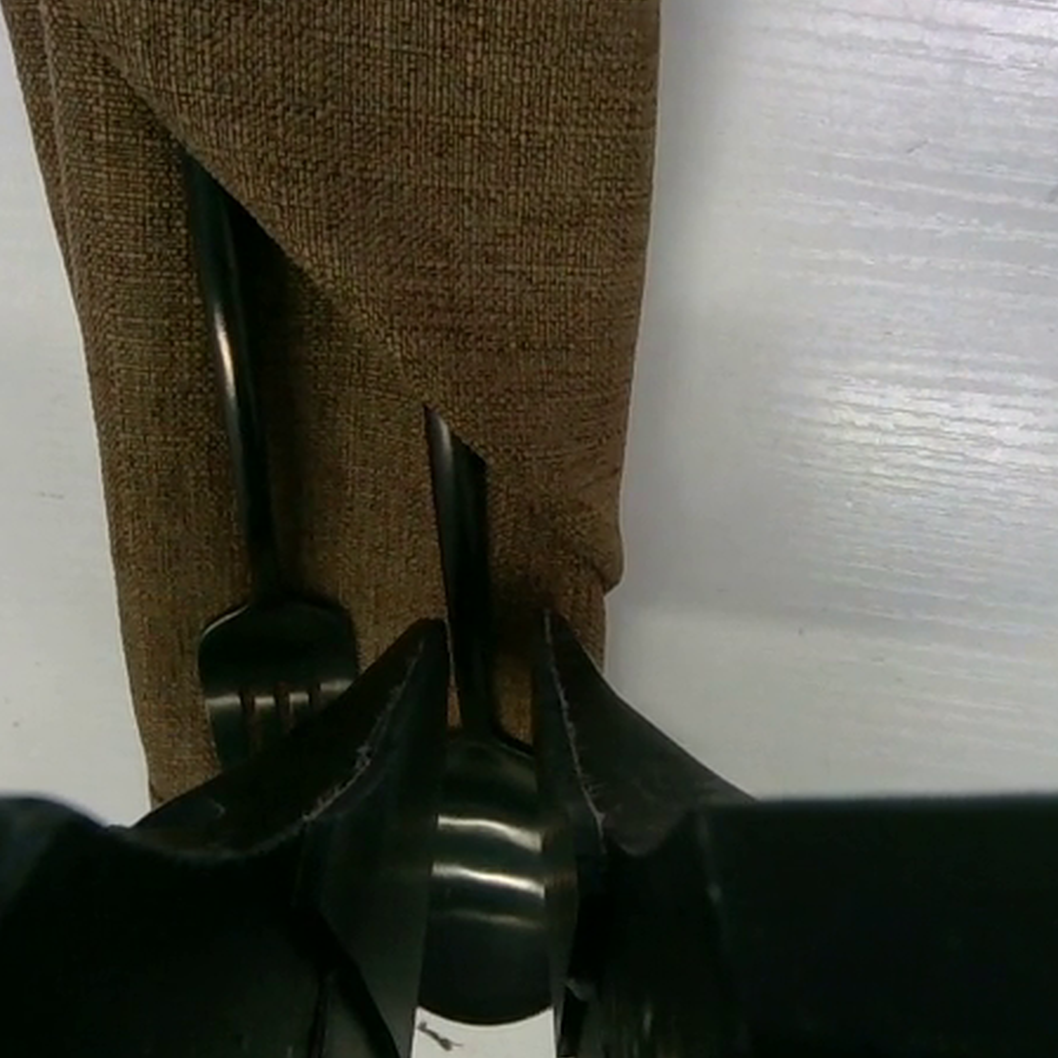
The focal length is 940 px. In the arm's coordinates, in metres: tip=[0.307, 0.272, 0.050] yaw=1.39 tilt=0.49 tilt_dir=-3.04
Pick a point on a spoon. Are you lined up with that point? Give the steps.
Spoon: pixel (488, 873)
Going straight down, the gripper lands at: (488, 636)
Gap right in the image: about 0.000 m
Gap up in the image: about -0.043 m
Image right, in the arm's axes = (cos(yaw), sin(yaw)) = (cos(1.39), sin(1.39)) = (0.180, 0.984)
Image up, in the arm's axes = (-sin(yaw), cos(yaw)) = (-0.984, 0.180)
Move = gap right * image right + gap up * image up = 0.000 * (0.180, 0.984) + (-0.043) * (-0.984, 0.180) = (0.042, -0.008) m
New position = tip + move = (0.307, 0.272) + (0.042, -0.008) = (0.349, 0.264) m
Length of the move = sqrt(0.042^2 + (-0.008)^2) = 0.043 m
Lined up (within 0.02 m)? 0.043 >= 0.02, so no
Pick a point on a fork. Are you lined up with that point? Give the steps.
Fork: pixel (269, 656)
Going straight down, the gripper lands at: (488, 636)
Gap right in the image: about -0.038 m
Gap up in the image: about -0.007 m
Image right, in the arm's axes = (cos(yaw), sin(yaw)) = (cos(1.39), sin(1.39)) = (0.180, 0.984)
Image up, in the arm's axes = (-sin(yaw), cos(yaw)) = (-0.984, 0.180)
Move = gap right * image right + gap up * image up = -0.038 * (0.180, 0.984) + (-0.007) * (-0.984, 0.180) = (0.000, -0.039) m
New position = tip + move = (0.307, 0.272) + (0.000, -0.039) = (0.307, 0.233) m
Length of the move = sqrt(0.000^2 + (-0.039)^2) = 0.039 m
Lined up (within 0.02 m)? 0.039 >= 0.02, so no
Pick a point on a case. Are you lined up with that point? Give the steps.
Case: pixel (425, 208)
Going straight down, the gripper lands at: (488, 636)
Gap right in the image: about -0.005 m
Gap up in the image: about 0.066 m
Image right, in the arm's axes = (cos(yaw), sin(yaw)) = (cos(1.39), sin(1.39)) = (0.180, 0.984)
Image up, in the arm's axes = (-sin(yaw), cos(yaw)) = (-0.984, 0.180)
Move = gap right * image right + gap up * image up = -0.005 * (0.180, 0.984) + 0.066 * (-0.984, 0.180) = (-0.066, 0.007) m
New position = tip + move = (0.307, 0.272) + (-0.066, 0.007) = (0.241, 0.279) m
Length of the move = sqrt((-0.066)^2 + 0.007^2) = 0.066 m
Lined up (within 0.02 m)? 0.066 >= 0.02, so no
